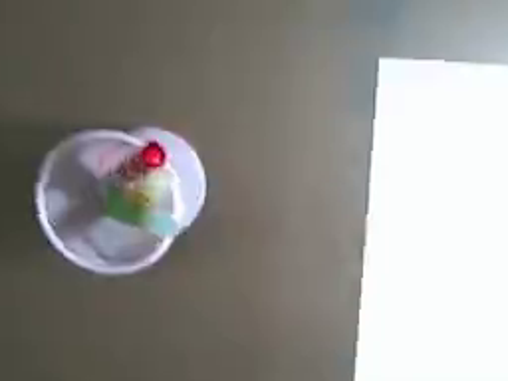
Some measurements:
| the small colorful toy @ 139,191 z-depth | 46 centimetres |
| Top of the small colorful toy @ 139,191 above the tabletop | 13 centimetres |
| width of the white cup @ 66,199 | 11 centimetres |
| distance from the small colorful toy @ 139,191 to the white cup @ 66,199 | 7 centimetres |
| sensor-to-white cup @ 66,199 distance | 49 centimetres |
